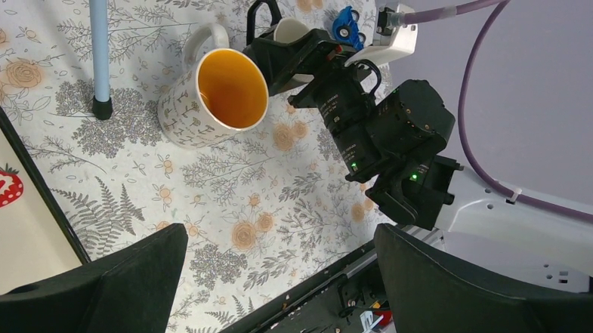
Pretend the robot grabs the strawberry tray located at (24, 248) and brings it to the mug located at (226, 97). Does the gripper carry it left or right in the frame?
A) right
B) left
A)

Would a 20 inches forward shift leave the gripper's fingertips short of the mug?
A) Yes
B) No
B)

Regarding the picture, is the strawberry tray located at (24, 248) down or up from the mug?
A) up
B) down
B)

